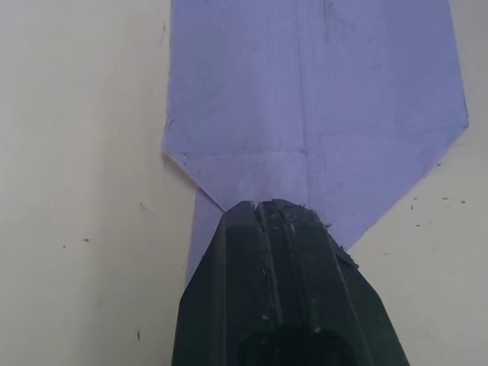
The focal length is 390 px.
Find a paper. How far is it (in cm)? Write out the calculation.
Location: (317, 93)
Endpoints: (168, 112), (458, 65)
Span in pixels = sqrt((458 - 168)^2 + (112 - 65)^2) = 294 px
Physical span ≈ 9.2 cm
Depth = focal length * physical span / span in pixels = 390 * 9.2 / 294 = 12.2 cm
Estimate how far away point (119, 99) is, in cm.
11.3
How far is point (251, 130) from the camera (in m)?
0.107
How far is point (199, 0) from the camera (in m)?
0.119
